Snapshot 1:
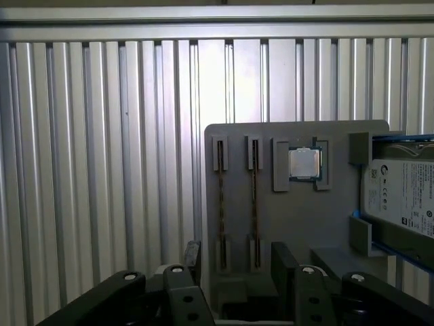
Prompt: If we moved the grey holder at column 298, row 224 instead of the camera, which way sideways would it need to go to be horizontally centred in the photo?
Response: Left.

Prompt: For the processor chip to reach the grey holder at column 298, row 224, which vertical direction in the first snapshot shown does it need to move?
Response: Down.

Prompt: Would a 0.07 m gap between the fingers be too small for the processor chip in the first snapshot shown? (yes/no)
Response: No.

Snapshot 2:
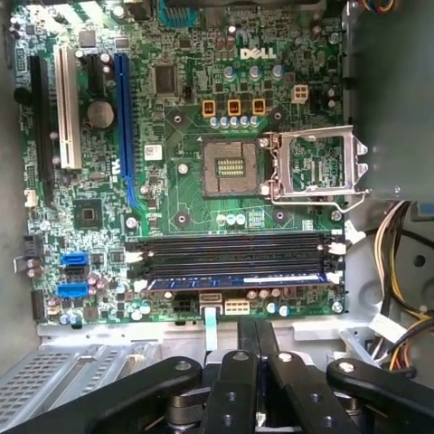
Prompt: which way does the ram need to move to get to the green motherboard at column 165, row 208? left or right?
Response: Left.

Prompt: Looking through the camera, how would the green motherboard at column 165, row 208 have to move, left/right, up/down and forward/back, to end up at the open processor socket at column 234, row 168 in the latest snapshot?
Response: 0.053 m right; 0.030 m up; 0.003 m back.

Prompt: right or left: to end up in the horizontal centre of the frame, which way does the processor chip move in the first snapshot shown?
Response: Left.

